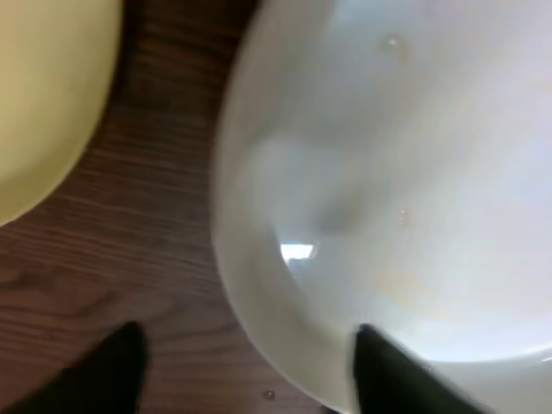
Answer this for the image: the point at column 426, row 326 closer to the camera than the point at column 71, row 330?
=> yes
distance camera the point at column 467, row 347
=> It's about 5.8 in away.
Let me check the distance from the point at column 53, row 240 to the point at column 100, row 94.
=> Best guess: 2.9 in.
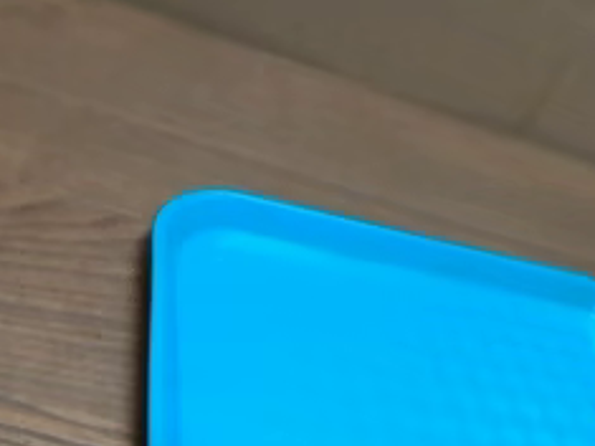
Answer this for the image: the point at column 403, row 11 closer to the camera than the point at column 515, row 356?
=> no
distance camera the point at column 246, row 368
=> It's about 13.5 in away.
Let me check the distance from the point at column 246, row 368 to the point at column 69, row 419.
=> Best guess: 3.1 in.
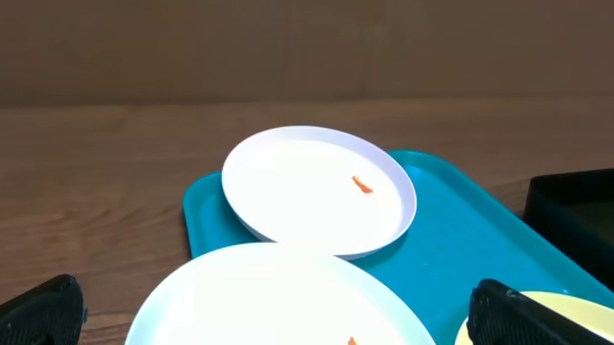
Answer this for the image: the point at column 53, row 332 closer to the camera than the point at column 517, row 211?
=> yes
distance camera the point at column 164, row 83
=> It's about 22.3 in away.
Let me check the distance from the point at column 164, row 83 to the point at column 163, row 53.
=> Best guess: 1.7 in.
